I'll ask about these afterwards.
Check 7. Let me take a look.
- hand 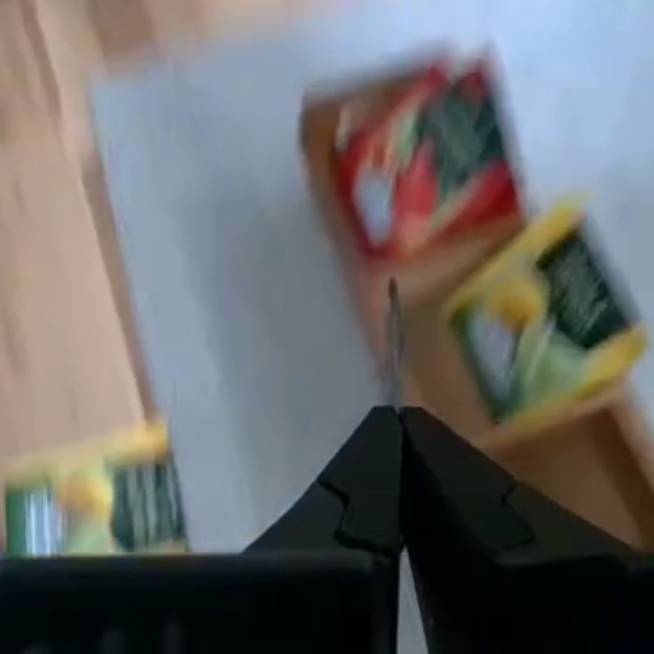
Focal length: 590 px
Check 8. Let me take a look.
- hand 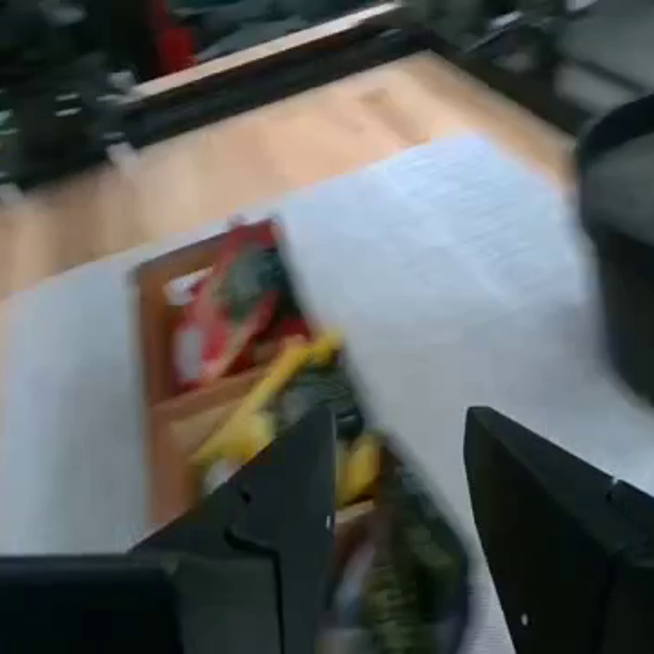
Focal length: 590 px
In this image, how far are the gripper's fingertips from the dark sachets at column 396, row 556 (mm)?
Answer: Distance is 54 millimetres.
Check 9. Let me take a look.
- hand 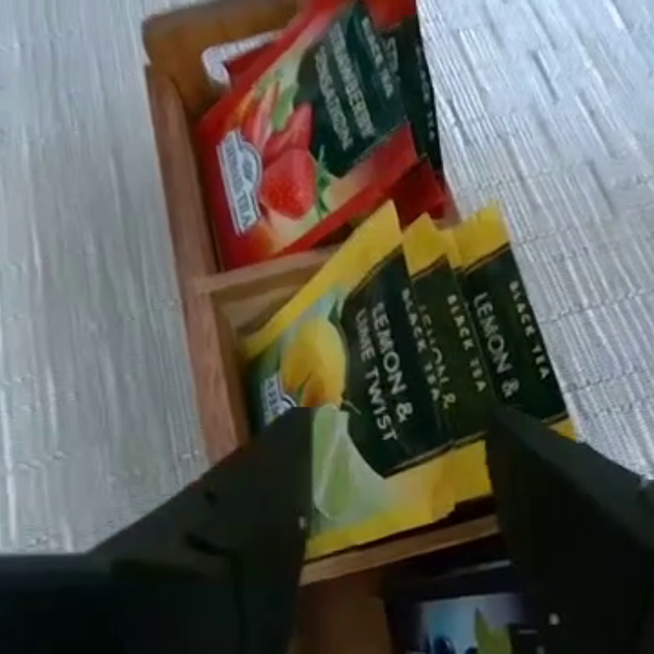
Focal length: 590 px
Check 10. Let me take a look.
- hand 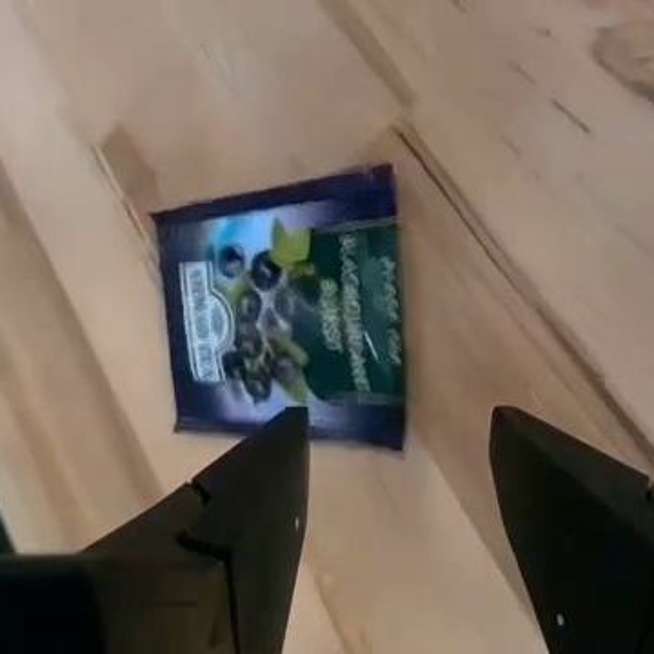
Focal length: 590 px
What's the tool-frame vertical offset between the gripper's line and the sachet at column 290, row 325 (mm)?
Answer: The sachet at column 290, row 325 is 5 millimetres up.
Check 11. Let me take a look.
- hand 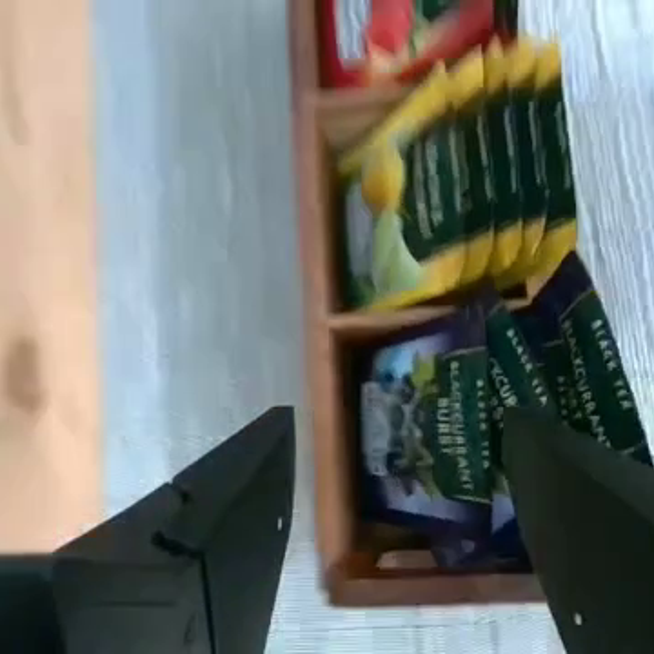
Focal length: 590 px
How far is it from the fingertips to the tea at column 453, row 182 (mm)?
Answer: 85 millimetres away.
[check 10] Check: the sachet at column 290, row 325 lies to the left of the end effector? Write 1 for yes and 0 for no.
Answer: 1
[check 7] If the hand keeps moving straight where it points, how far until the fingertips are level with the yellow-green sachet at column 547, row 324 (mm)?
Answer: 111 millimetres from the fingertips.
